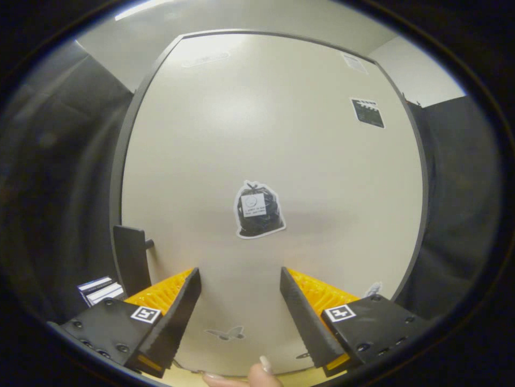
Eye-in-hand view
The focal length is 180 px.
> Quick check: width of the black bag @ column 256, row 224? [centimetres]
3.2 cm
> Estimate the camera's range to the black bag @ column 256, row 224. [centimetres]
13.2 cm
